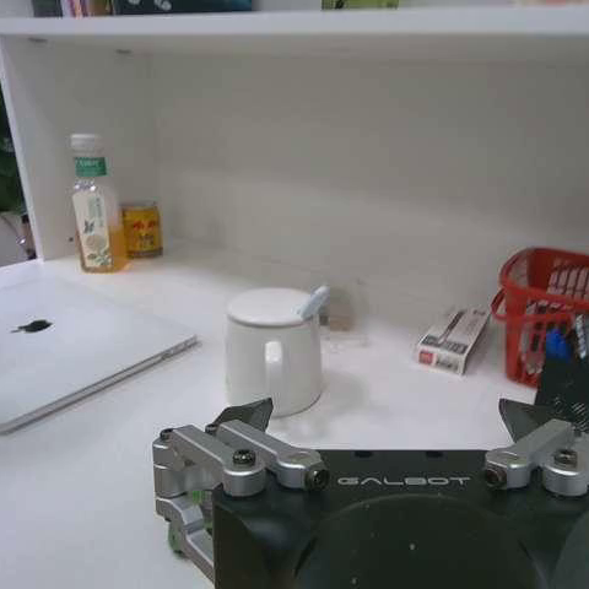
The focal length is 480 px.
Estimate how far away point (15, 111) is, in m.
0.686
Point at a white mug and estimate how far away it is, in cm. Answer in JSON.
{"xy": [273, 358], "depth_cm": 38.6}
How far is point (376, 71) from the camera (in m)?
0.653
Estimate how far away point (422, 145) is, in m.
0.653
